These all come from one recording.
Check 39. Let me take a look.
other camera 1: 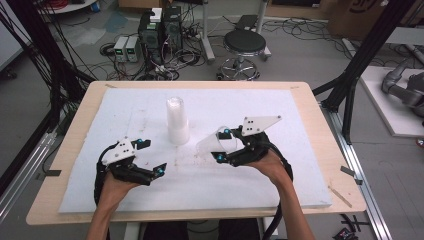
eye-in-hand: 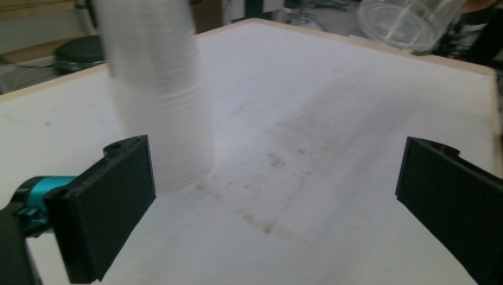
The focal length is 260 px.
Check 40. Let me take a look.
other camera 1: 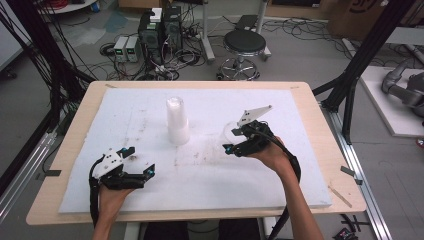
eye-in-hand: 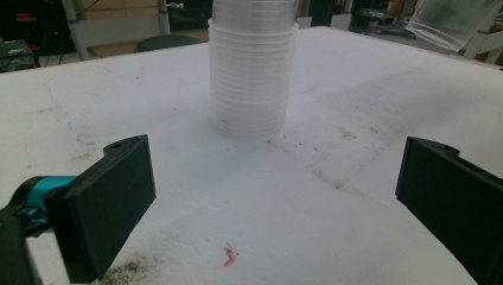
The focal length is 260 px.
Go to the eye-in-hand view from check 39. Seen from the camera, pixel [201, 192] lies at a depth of 218 millimetres.
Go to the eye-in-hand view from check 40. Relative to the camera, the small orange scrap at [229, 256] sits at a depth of 138 millimetres.
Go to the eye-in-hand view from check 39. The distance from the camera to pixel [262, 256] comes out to 176 millimetres.
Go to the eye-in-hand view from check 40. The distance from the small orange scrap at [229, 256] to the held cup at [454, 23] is 249 millimetres.
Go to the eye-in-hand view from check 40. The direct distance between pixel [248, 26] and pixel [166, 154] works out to 114 millimetres.
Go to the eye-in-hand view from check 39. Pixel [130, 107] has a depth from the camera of 175 millimetres.
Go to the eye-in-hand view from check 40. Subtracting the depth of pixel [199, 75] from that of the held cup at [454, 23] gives -135 millimetres.
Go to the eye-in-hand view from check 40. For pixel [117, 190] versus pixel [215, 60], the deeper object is pixel [215, 60].
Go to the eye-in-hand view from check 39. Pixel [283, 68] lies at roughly 432 millimetres from the camera.
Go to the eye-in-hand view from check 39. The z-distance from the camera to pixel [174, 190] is 218 millimetres.
